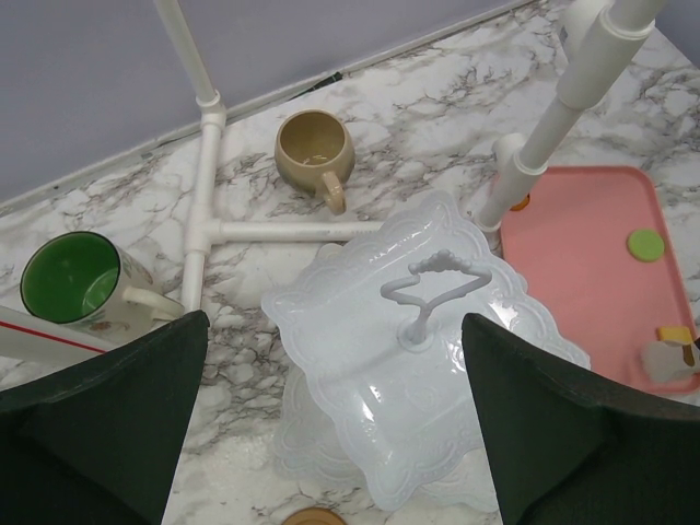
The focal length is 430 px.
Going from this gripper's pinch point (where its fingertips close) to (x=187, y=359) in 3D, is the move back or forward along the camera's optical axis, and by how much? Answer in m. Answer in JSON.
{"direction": "back", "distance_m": 0.018}

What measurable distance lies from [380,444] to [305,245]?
0.358 metres

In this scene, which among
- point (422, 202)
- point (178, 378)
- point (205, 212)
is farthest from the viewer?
point (205, 212)

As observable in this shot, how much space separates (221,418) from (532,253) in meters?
0.436

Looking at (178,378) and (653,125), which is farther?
(653,125)

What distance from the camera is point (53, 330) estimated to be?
0.259 metres

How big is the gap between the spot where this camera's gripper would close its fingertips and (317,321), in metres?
0.124

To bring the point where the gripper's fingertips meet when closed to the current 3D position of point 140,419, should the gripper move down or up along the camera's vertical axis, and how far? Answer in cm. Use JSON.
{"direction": "down", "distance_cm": 1.8}

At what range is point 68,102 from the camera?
1.708 ft

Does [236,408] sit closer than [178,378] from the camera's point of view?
No

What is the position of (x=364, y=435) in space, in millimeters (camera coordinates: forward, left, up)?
(245, -6, -96)

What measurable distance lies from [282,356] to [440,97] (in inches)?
17.54

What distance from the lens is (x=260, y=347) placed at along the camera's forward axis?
0.521 m

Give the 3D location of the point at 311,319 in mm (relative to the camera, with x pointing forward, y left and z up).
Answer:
(271, 27, -33)

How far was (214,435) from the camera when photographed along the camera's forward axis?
0.486m

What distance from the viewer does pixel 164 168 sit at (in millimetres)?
609

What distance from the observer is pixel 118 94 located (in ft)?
1.777

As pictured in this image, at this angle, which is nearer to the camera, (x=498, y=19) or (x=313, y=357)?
(x=313, y=357)

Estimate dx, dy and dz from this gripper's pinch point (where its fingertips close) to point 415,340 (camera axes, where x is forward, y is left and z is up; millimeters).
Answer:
(116, -45, -26)

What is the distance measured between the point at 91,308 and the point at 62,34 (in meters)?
0.304

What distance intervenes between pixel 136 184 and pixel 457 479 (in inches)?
22.18

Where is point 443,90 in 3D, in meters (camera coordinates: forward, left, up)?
(0.656, -0.138, 0.273)

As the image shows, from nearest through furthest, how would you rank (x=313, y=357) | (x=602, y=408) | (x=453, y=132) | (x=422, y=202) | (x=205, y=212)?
(x=602, y=408) → (x=313, y=357) → (x=422, y=202) → (x=205, y=212) → (x=453, y=132)

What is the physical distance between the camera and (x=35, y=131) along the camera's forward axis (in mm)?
536

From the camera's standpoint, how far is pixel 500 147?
1.423ft

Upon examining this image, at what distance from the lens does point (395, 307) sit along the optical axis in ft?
0.903

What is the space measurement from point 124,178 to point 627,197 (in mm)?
705
